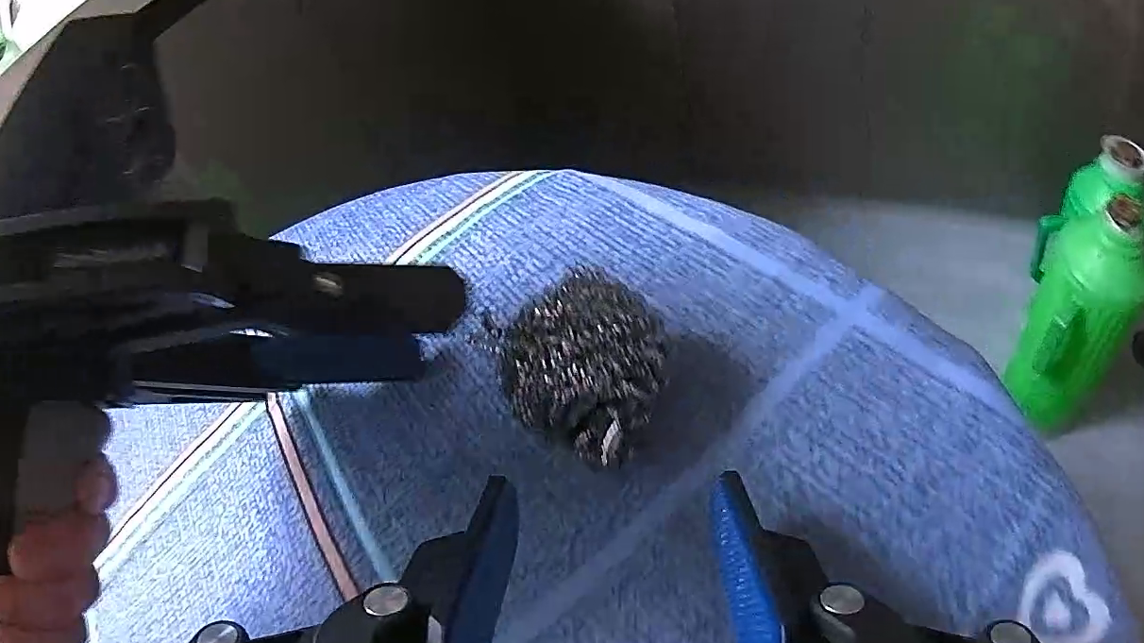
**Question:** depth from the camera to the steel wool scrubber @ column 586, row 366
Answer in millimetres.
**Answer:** 143

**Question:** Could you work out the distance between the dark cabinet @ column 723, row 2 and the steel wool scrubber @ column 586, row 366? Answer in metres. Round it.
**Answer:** 0.79

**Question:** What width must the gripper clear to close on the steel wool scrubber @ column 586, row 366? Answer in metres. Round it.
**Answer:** 0.04

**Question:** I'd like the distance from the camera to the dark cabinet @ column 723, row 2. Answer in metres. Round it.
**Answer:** 0.72

